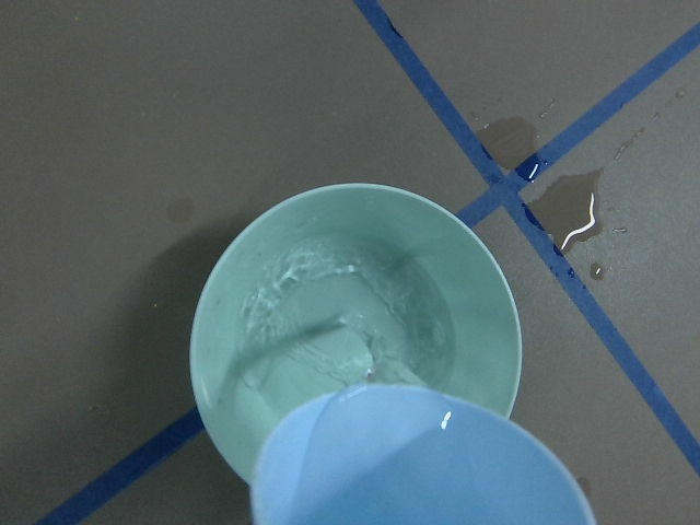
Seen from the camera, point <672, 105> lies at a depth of 268 mm.
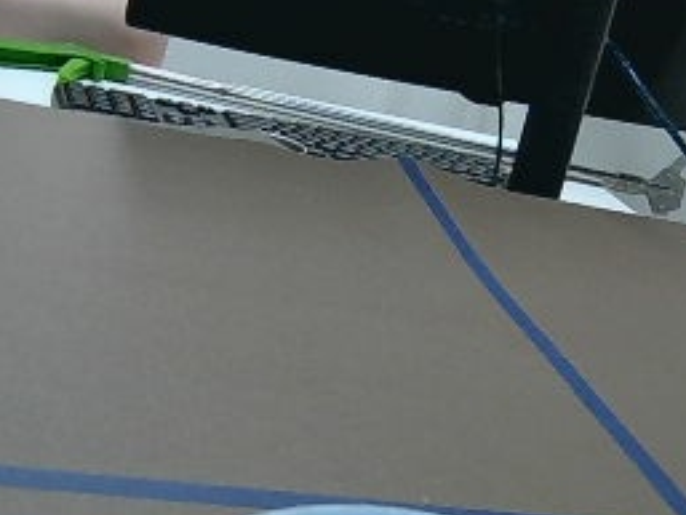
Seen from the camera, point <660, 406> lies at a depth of 471 mm.
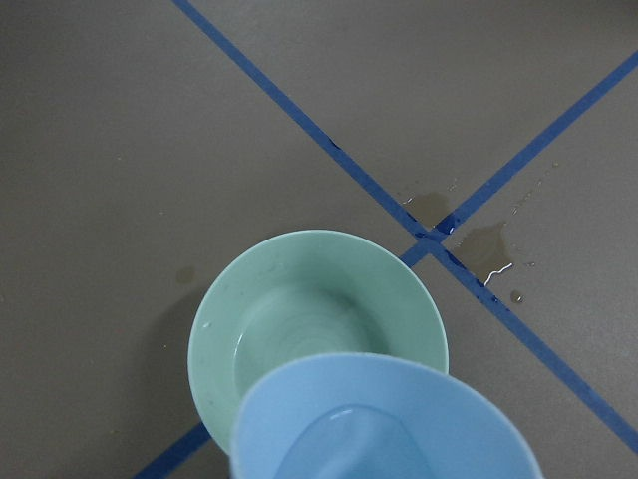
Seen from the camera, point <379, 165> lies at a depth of 317 mm.
